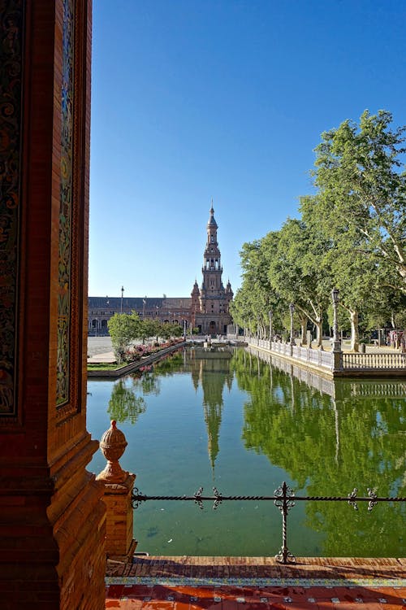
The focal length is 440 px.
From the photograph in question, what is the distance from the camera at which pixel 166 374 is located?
82.3 ft

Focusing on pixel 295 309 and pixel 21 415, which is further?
pixel 295 309

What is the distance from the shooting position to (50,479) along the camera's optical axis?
8.44 feet

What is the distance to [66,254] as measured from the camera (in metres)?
3.16

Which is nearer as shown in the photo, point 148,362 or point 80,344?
point 80,344

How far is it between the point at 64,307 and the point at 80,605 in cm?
192

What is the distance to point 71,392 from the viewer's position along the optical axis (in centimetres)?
323

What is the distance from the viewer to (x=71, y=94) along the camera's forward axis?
334cm

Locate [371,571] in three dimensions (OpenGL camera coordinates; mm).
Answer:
(1725, -2723, -4551)

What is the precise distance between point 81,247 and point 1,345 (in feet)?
3.67

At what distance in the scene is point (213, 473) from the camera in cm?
862

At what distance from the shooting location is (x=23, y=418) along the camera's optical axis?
259cm

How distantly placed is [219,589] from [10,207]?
12.5 feet

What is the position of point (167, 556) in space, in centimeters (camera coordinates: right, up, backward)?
(-39, -278, -491)

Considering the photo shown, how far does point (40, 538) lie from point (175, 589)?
7.17 feet

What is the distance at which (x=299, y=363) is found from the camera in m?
31.2

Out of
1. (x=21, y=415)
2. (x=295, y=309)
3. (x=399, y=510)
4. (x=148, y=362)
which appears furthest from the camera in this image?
(x=295, y=309)

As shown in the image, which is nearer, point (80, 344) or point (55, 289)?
point (55, 289)

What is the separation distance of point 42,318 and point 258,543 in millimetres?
4788

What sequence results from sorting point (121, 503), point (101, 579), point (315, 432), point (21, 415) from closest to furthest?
point (21, 415) → point (101, 579) → point (121, 503) → point (315, 432)

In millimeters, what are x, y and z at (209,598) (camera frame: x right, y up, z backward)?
(55, -2643, -4012)

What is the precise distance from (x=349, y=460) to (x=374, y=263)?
1485cm

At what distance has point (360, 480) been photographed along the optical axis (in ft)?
26.8
